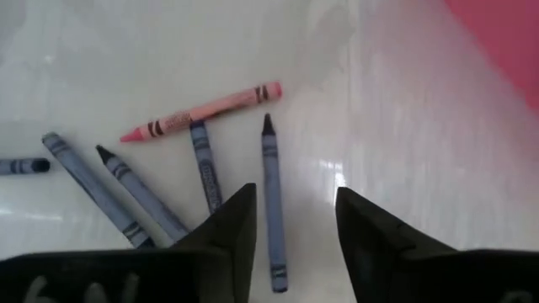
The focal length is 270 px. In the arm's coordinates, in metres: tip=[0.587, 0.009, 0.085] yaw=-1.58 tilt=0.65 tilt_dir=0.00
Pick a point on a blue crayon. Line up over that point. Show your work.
Blue crayon: pixel (272, 180)
Where the gripper would land: (291, 207)
Error right in the picture ≈ -0.010 m
Error up in the picture ≈ 0.013 m
Picture right, in the arm's axes = (cos(yaw), sin(yaw)) = (cos(-1.58), sin(-1.58)) = (-0.009, -1.000)
Picture up, in the arm's axes = (-sin(yaw), cos(yaw)) = (1.000, -0.009)
Move = error right * picture right + error up * picture up = -0.010 * (-0.009, -1.000) + 0.013 * (1.000, -0.009) = (0.013, 0.010) m
Target = tip + move = (0.587, 0.009) + (0.013, 0.010) = (0.600, 0.019) m
Length of the move = sqrt(0.013^2 + 0.010^2) = 0.016 m
Already lined up (within 0.02 m)? 0.016 < 0.02, so yes
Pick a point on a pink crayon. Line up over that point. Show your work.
Pink crayon: pixel (264, 93)
Where the gripper would land: (291, 207)
Error right in the picture ≈ -0.015 m
Error up in the picture ≈ 0.061 m
Picture right, in the arm's axes = (cos(yaw), sin(yaw)) = (cos(-1.58), sin(-1.58)) = (-0.009, -1.000)
Picture up, in the arm's axes = (-sin(yaw), cos(yaw)) = (1.000, -0.009)
Move = error right * picture right + error up * picture up = -0.015 * (-0.009, -1.000) + 0.061 * (1.000, -0.009) = (0.061, 0.014) m
Target = tip + move = (0.587, 0.009) + (0.061, 0.014) = (0.648, 0.023) m
Length of the move = sqrt(0.061^2 + 0.014^2) = 0.063 m
Already lined up (within 0.02 m)? 0.063 >= 0.02, so no
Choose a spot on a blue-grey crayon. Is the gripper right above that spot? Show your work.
Blue-grey crayon: pixel (72, 162)
Where the gripper would land: (291, 207)
Error right in the picture ≈ -0.118 m
Error up in the picture ≈ 0.022 m
Picture right, in the arm's axes = (cos(yaw), sin(yaw)) = (cos(-1.58), sin(-1.58)) = (-0.009, -1.000)
Picture up, in the arm's axes = (-sin(yaw), cos(yaw)) = (1.000, -0.009)
Move = error right * picture right + error up * picture up = -0.118 * (-0.009, -1.000) + 0.022 * (1.000, -0.009) = (0.023, 0.118) m
Target = tip + move = (0.587, 0.009) + (0.023, 0.118) = (0.610, 0.127) m
Length of the move = sqrt(0.023^2 + 0.118^2) = 0.120 m
Lined up (within 0.02 m)? 0.120 >= 0.02, so no
